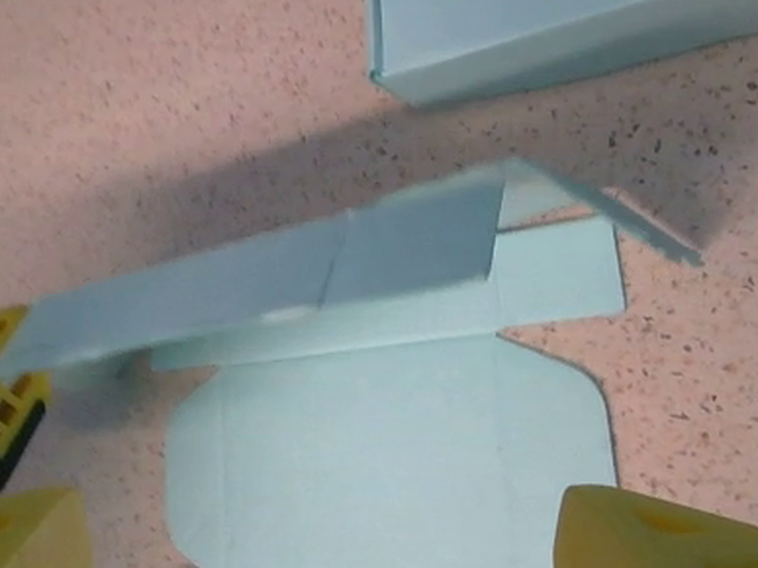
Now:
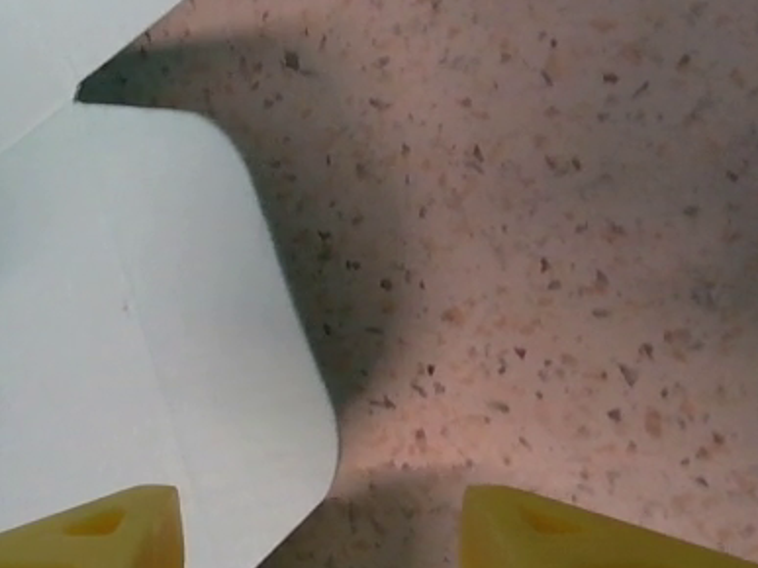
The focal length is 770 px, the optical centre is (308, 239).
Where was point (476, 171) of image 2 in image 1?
[749, 290]
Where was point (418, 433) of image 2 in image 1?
[703, 434]
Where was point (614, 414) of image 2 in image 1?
out of view
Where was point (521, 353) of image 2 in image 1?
out of view
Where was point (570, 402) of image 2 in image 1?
out of view
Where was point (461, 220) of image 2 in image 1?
[738, 315]
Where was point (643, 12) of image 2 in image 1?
out of view
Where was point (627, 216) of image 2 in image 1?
out of view
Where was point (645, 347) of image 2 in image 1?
out of view
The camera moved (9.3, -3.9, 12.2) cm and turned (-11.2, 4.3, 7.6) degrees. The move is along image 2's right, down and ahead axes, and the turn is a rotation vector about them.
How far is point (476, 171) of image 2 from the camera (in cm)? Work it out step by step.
Same point in image 1: (749, 290)
Lens distortion: small
Without the rotation = (749, 290) rotated by (11.2, -4.3, -7.6) degrees = (673, 86)
Parallax in x = 673 − 476 = 197 px
Pixels from centre = 673 − 308 = 365 px
Depth = (focal length × move right − pixels from centre × move ahead) ÷ parallax = (770 × 9.3 − 365 × 12.2) ÷ 197 = (7161 − 4453) ÷ 197 = 2708 ÷ 197 = 13.7 cm
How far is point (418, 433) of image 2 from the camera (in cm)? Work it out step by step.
Same point in image 1: (703, 434)
Lens distortion: small
Without the rotation = (703, 434) rotated by (11.2, -4.3, -7.6) degrees = (636, 229)
Parallax in x = 636 − 418 = 218 px
Pixels from centre = 636 − 308 = 328 px
Depth = (focal length × move right − pixels from centre × move ahead) ÷ parallax = (770 × 9.3 − 328 × 12.2) ÷ 218 = (7161 − 4001.6) ÷ 218 = 3159.4 ÷ 218 = 14.5 cm
